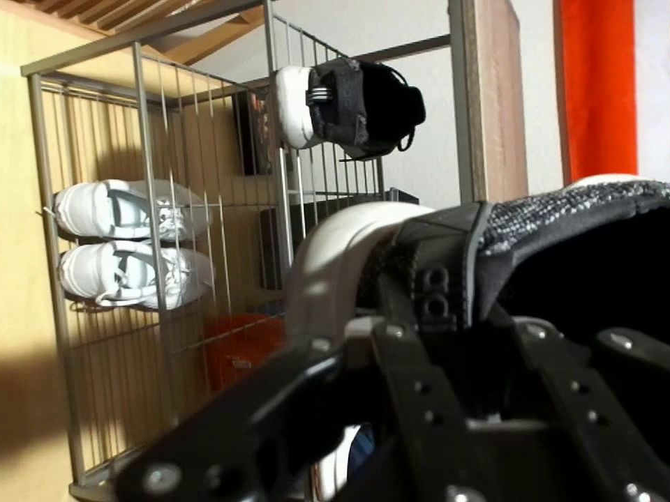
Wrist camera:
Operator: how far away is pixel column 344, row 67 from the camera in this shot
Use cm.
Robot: 50.4 centimeters
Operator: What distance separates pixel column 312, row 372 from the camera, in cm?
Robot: 10.9 centimeters
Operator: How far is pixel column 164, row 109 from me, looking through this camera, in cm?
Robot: 93.9 centimeters
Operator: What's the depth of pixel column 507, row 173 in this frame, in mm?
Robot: 559 millimeters
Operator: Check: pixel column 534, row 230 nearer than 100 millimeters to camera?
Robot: no
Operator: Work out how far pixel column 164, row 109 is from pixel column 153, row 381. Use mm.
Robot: 494 millimeters
